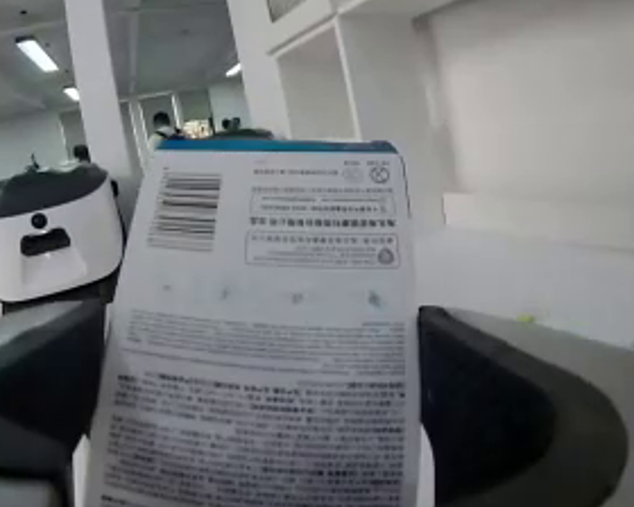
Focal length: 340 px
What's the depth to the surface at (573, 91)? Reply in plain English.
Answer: Looking through the camera, the surface at (573, 91) is about 53.1 centimeters away.
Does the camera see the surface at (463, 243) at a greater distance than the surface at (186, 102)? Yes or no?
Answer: no
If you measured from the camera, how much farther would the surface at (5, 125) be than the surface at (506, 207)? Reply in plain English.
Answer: From the camera, the surface at (5, 125) is more distant than the surface at (506, 207) by 303.2 centimeters.
